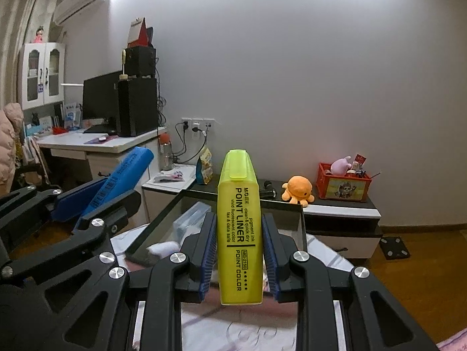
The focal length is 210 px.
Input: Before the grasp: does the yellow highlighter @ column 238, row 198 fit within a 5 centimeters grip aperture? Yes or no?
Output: Yes.
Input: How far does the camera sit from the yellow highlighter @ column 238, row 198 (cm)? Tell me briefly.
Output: 11.6 centimeters from the camera.
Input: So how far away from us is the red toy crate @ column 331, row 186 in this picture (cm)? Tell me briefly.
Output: Roughly 112.6 centimeters.
